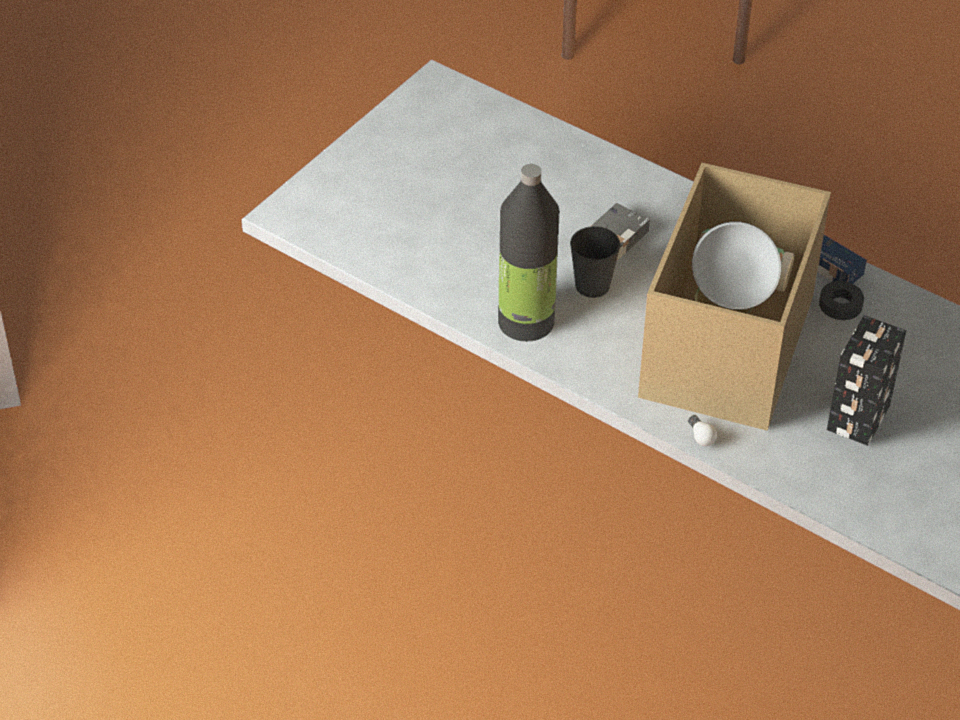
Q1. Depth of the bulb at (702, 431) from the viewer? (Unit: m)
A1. About 3.12 m.

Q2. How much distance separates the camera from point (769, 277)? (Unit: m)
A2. About 3.16 m.

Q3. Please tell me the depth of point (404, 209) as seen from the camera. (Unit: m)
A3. About 3.50 m.

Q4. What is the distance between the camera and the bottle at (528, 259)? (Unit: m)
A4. About 3.16 m.

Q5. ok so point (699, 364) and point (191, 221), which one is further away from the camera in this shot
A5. Point (191, 221).

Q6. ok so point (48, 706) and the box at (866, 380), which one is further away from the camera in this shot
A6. Point (48, 706).

